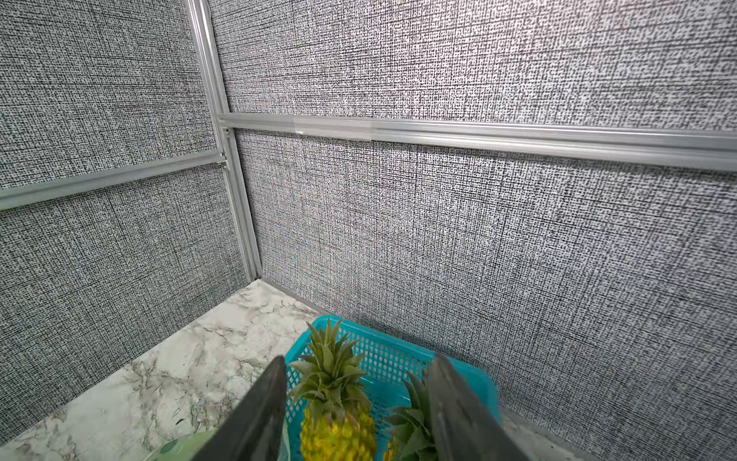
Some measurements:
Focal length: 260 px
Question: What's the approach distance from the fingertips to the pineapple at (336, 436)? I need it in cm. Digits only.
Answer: 12.5

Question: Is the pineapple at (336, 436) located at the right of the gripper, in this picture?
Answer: no

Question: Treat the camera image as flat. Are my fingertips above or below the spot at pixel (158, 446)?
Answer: above

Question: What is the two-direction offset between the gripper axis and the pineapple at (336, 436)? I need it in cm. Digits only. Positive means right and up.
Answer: -3.2, -29.8

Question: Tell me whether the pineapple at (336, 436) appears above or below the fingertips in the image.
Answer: below

